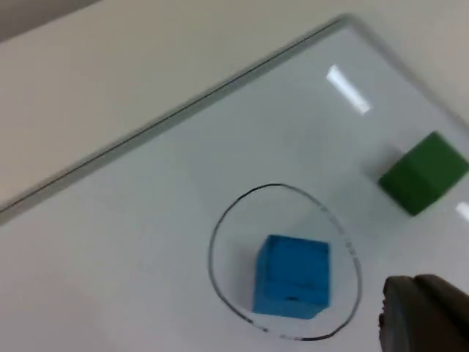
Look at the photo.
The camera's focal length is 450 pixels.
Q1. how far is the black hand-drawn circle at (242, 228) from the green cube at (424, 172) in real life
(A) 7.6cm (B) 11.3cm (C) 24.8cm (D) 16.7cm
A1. D

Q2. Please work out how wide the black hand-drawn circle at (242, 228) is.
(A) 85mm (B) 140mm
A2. B

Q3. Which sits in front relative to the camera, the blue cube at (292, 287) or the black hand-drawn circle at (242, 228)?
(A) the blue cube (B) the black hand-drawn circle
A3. A

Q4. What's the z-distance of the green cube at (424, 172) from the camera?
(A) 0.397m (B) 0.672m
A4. A

